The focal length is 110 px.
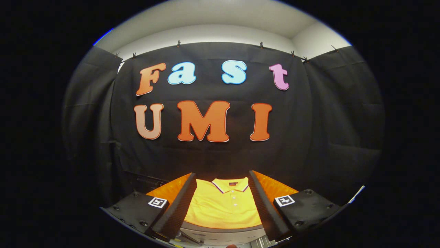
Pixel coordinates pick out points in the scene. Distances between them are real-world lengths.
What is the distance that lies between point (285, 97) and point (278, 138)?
40.4 centimetres

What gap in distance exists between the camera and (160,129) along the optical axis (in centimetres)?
75.0

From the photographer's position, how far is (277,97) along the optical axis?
821 millimetres

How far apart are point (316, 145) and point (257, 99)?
0.848 meters

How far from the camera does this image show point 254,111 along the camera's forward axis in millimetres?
803

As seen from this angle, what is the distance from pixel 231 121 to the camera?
2.594 ft

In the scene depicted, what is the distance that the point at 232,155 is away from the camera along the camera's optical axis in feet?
2.667

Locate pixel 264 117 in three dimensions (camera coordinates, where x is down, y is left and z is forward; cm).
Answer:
(-7.7, -31.9, 81.4)

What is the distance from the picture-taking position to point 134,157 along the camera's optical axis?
29.78 inches

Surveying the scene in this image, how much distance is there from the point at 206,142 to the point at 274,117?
0.575 m

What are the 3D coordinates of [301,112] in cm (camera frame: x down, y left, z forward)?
(-14.3, -73.9, 85.0)

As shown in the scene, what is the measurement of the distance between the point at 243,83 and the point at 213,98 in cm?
27.0

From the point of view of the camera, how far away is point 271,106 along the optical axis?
32.18 inches

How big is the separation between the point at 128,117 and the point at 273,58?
4.895 feet

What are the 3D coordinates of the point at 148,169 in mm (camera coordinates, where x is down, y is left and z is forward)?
(458, 687, 770)

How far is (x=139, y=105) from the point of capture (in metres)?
0.721

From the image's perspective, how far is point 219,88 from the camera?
2.528 feet

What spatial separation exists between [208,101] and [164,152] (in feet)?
1.889
